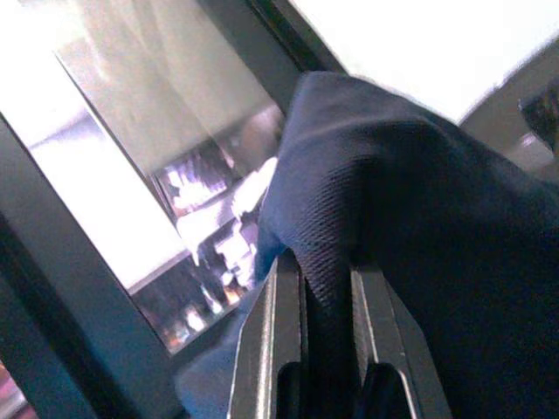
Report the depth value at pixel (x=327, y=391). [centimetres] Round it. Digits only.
7
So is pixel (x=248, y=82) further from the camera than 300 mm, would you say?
yes
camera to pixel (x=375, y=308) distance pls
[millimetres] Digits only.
73
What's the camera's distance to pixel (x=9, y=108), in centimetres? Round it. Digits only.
57
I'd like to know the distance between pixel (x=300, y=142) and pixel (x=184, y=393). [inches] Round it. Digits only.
3
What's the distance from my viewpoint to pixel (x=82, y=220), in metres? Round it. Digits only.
0.54
